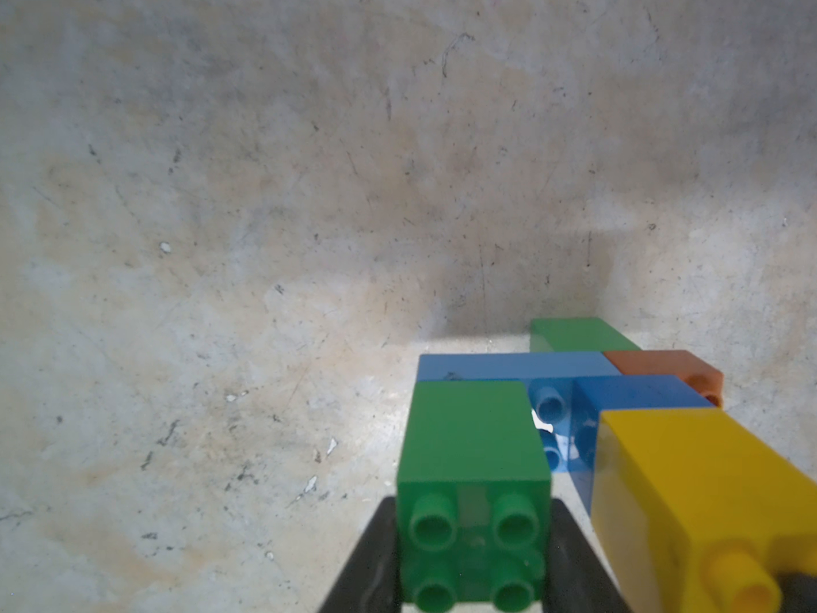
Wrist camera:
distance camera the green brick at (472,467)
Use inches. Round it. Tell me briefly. 3 in.
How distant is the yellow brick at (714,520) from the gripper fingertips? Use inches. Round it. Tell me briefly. Close to 2 in.
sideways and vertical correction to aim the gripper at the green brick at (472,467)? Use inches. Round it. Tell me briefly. Move 0 in to the right and 1 in up.
